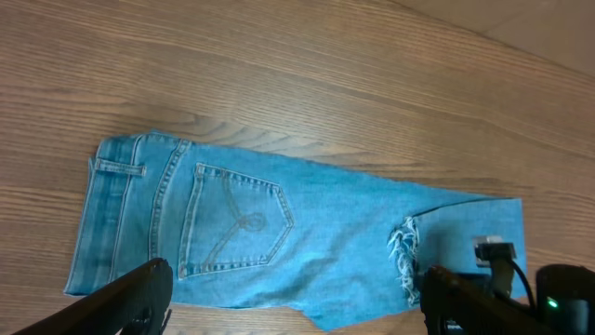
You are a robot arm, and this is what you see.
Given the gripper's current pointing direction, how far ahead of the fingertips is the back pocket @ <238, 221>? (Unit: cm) 27.3 centimetres
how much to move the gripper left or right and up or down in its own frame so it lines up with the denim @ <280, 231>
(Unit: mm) 27 millimetres left; 202 millimetres down
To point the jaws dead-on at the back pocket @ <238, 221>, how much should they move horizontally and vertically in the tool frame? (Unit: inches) 3.3 inches left; 7.1 inches down
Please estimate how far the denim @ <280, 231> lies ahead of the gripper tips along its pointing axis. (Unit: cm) 28.2 centimetres
